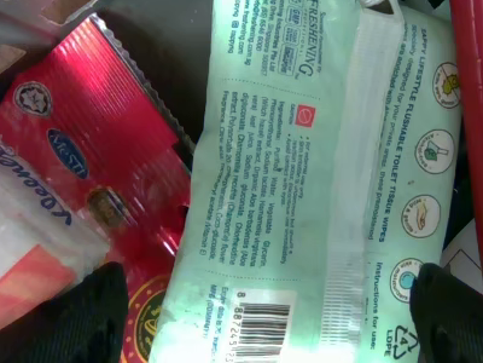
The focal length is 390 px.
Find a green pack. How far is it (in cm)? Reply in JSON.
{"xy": [265, 297], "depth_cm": 9.3}
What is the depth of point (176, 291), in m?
0.093
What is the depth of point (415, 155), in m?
0.109
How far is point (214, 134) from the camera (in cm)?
9.3
